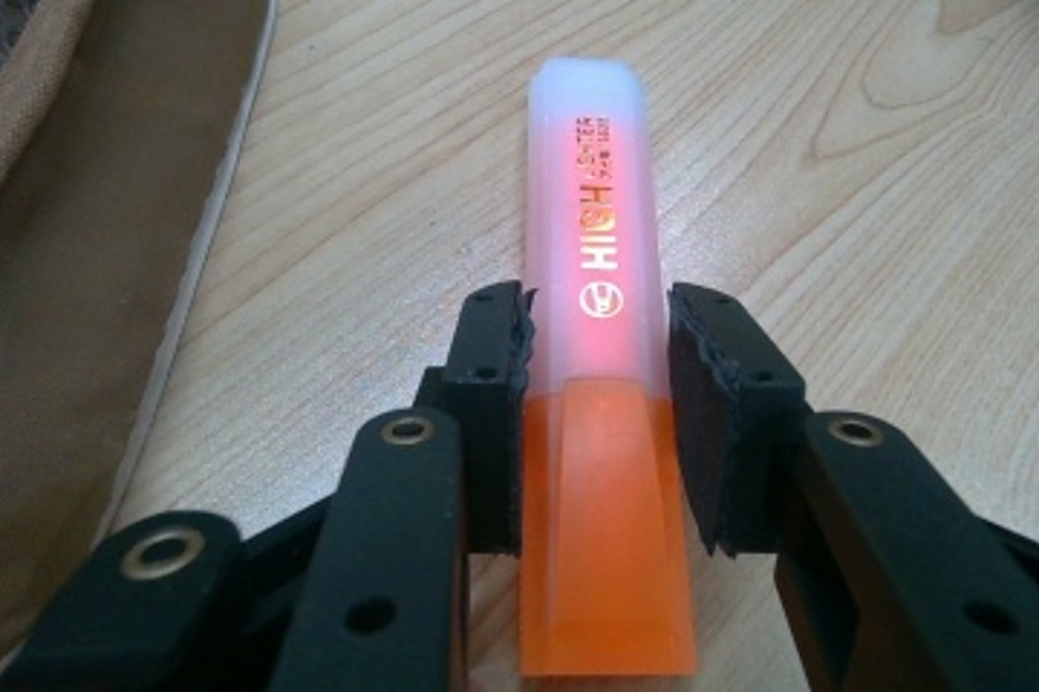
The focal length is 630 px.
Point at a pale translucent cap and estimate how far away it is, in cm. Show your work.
Location: (593, 243)
Opposite edges: (529, 227), (653, 227)
Apparent span = 653 − 529 = 124 px
True span ≈ 2.0 cm
Distance from the camera = focal length × true span ÷ apparent span = 630 × 2.0 ÷ 124 = 10.2 cm
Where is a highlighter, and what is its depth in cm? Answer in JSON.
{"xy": [604, 612], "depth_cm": 7.6}
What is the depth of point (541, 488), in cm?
8.4
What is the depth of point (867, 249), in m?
0.14
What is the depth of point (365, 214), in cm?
12.8
